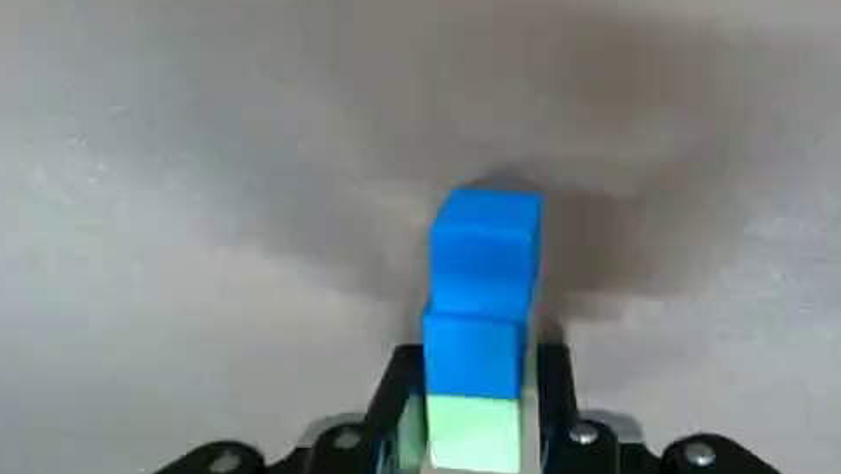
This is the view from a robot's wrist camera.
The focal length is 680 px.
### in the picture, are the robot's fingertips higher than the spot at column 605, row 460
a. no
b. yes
b

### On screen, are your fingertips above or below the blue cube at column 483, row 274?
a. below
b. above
a

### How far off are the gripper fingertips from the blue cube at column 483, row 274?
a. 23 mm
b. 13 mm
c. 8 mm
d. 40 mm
d

